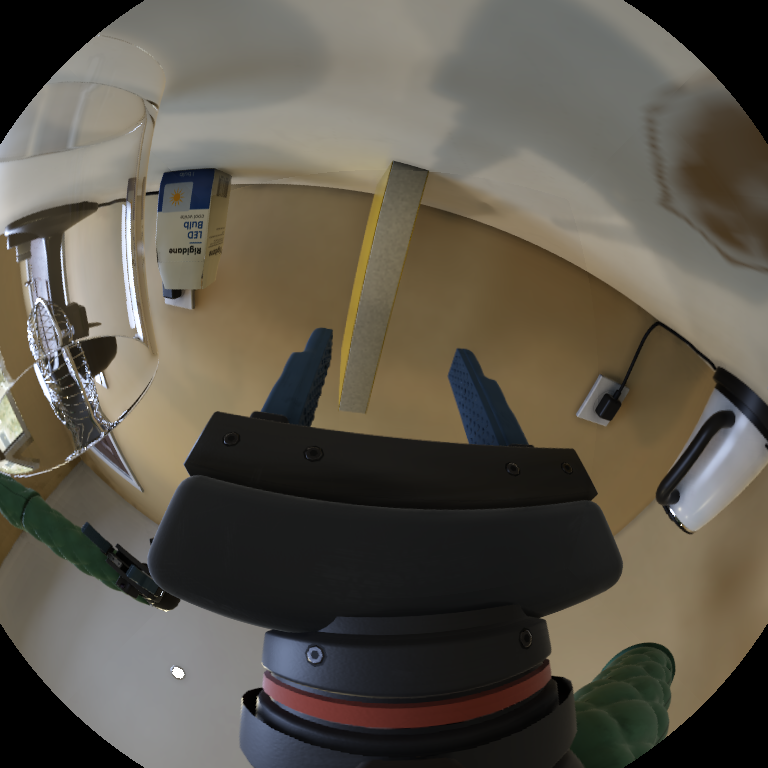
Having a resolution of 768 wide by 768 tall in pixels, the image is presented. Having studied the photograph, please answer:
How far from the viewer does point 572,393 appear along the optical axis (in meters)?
0.369

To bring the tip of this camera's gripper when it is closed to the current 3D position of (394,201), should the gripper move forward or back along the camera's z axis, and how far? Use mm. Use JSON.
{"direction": "back", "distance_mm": 19}

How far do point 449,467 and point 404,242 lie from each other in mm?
134

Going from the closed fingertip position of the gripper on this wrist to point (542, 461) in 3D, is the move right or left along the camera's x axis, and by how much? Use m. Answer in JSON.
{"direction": "right", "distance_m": 0.040}

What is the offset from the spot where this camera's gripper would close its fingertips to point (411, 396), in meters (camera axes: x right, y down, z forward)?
(0.037, 0.036, 0.264)

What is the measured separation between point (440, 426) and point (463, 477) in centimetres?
38.6

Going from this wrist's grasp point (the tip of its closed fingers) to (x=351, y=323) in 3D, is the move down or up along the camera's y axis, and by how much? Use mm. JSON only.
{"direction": "up", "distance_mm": 28}

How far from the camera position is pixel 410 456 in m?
0.063

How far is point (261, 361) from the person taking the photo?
424 millimetres

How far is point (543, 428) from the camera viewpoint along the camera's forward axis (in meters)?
0.409

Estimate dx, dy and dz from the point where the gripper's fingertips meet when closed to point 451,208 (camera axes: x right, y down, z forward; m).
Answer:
(0.065, -0.166, 0.086)

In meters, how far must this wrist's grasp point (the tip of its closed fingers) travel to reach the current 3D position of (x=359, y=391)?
0.060

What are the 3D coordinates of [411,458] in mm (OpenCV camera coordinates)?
(7, 18, 63)

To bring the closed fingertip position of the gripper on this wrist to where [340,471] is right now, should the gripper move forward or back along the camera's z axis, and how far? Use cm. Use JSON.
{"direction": "back", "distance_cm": 9.5}

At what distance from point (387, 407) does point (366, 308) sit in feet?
0.913

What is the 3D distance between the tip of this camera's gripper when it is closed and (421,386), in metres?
0.258

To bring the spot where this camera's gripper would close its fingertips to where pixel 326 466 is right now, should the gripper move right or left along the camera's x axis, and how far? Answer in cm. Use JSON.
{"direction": "left", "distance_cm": 1.8}

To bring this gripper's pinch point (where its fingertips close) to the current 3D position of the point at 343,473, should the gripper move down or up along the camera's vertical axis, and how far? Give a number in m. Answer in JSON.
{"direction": "down", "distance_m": 0.037}

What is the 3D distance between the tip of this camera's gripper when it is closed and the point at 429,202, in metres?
0.199

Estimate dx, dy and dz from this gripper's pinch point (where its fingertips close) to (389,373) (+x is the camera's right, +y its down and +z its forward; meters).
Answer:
(0.003, 0.002, 0.250)
